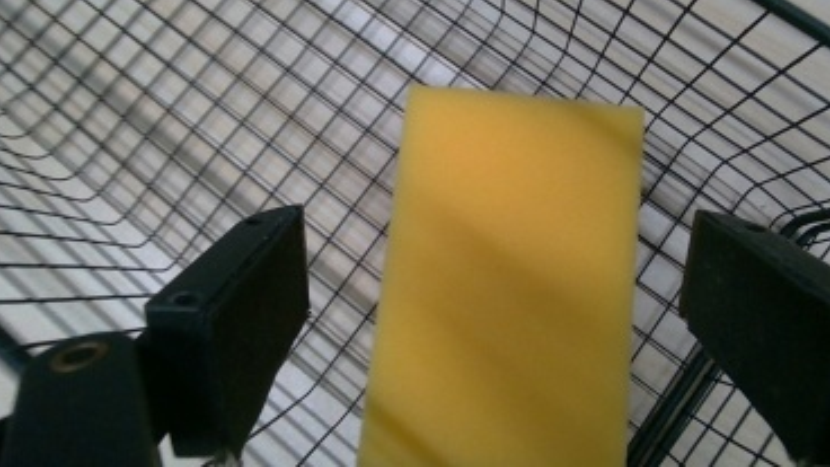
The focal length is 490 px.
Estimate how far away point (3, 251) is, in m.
0.177
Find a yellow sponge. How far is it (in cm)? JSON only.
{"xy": [497, 382], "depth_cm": 12.5}
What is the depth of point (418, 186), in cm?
13.7
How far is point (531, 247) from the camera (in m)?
0.131
